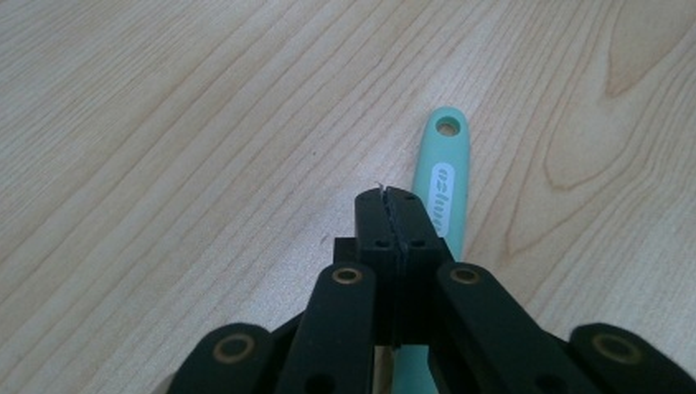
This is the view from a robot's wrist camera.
Query: Find the distance between the point at (541, 38) and the camera.
A: 6.0 centimeters
B: 28.7 centimeters
C: 13.1 centimeters
Result: C
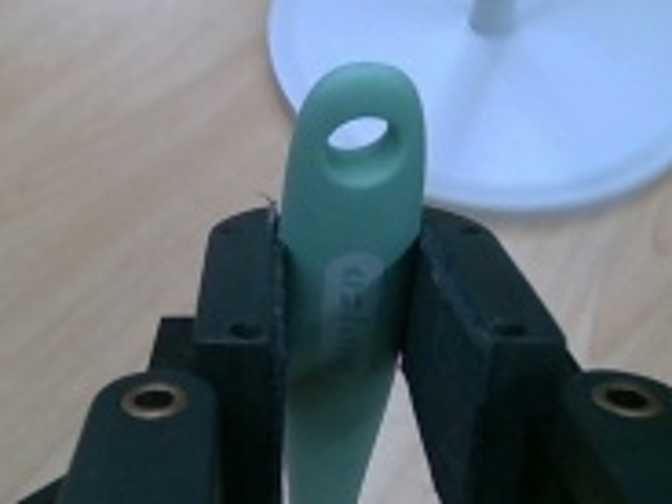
Query: Find the distance between the green utensil at (341, 272) and the camera.
A: 4.2 centimeters
B: 9.8 centimeters
C: 6.4 centimeters
D: 2.8 centimeters
Result: B
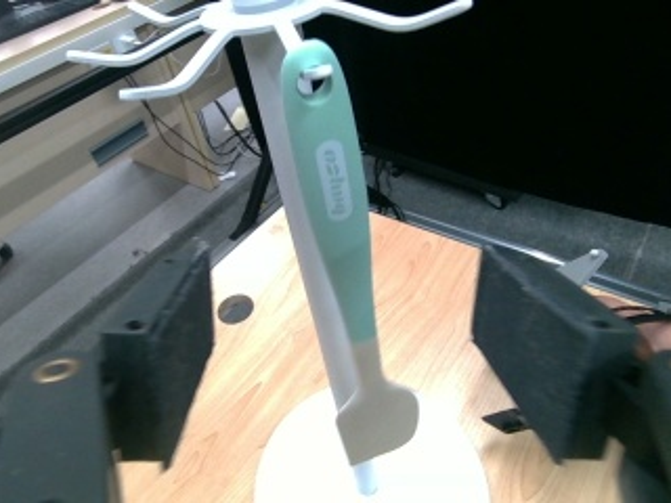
Query: Find the distance between the point at (344, 47) and the camera.
A: 144.9 centimeters
B: 101.9 centimeters
C: 71.6 centimeters
Result: A
